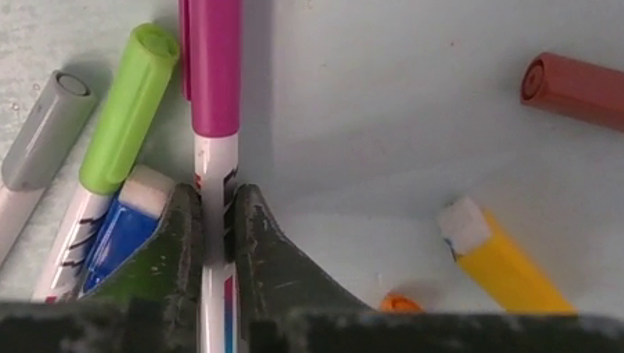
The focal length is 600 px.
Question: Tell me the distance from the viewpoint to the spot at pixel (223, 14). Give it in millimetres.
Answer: roughly 118 mm

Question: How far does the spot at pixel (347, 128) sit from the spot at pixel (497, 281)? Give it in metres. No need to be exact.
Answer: roughly 0.05 m

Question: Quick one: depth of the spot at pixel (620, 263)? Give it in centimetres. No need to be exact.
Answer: roughly 16 cm

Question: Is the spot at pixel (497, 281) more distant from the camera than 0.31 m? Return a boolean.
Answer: false

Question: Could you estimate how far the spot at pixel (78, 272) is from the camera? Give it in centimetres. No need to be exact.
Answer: roughly 15 cm

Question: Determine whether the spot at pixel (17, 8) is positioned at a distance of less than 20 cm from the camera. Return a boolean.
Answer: true

